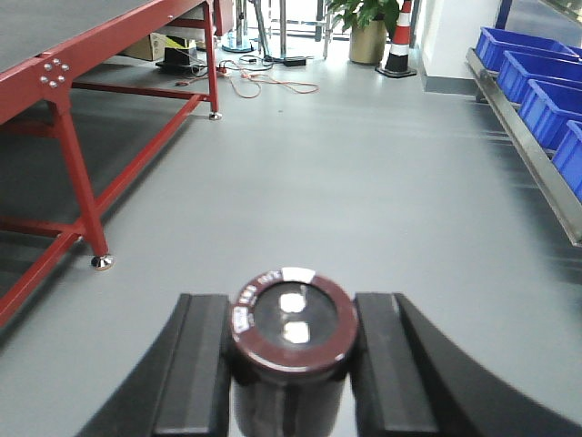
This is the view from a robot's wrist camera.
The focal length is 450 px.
> What distance is the cylindrical capacitor at 293,320 from the camera at?
10cm
> What distance is pixel 64,77 from the camera at?
130cm
> What distance is pixel 378,401 from the camera at?
9cm
> What distance is pixel 82,332 from the camera at?
140cm
> What distance is pixel 263,244 from the camera at?
178cm
> What distance is pixel 280,86 from the camera at?
321cm
> In this picture, how far from the camera is pixel 423,259?
174cm
